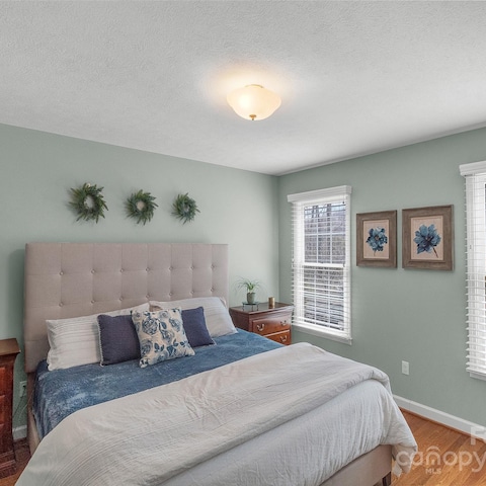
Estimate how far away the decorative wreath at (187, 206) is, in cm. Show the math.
Endpoints: (174, 199), (195, 217)
Real size ≈ 30.1 cm
Size in pixels = √((195 − 174)² + (217 − 199)²) = 28 px
Focal length ≈ 330 px
Depth = focal length × real size ÷ size in pixels = 330 × 30.1 ÷ 28 = 354.8 cm
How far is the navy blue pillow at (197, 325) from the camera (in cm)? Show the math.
Endpoints: (190, 308), (202, 346)
Real size ≈ 33.6 cm
Size in pixels = √((202 − 190)² + (346 − 308)²) = 40 px
Depth = focal length × real size ÷ size in pixels = 330 × 33.6 ÷ 40 = 277.2 cm
